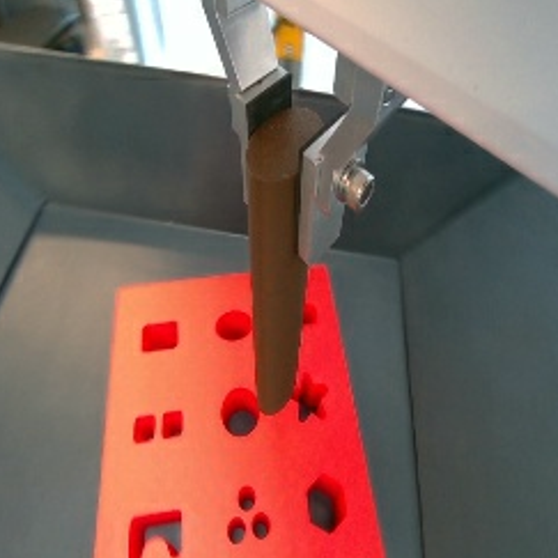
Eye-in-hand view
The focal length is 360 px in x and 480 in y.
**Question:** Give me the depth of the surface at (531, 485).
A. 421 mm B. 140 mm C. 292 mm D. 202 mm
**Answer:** C. 292 mm

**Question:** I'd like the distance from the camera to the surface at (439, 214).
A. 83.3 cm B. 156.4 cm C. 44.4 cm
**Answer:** C. 44.4 cm

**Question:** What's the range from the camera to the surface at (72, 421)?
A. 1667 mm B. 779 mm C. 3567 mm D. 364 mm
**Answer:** D. 364 mm

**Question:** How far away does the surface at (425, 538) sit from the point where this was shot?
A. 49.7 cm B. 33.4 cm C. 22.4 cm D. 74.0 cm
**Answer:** B. 33.4 cm

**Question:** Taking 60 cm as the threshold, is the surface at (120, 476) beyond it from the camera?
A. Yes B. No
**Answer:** B. No

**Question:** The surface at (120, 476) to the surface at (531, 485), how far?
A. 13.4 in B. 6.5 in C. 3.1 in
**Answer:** A. 13.4 in

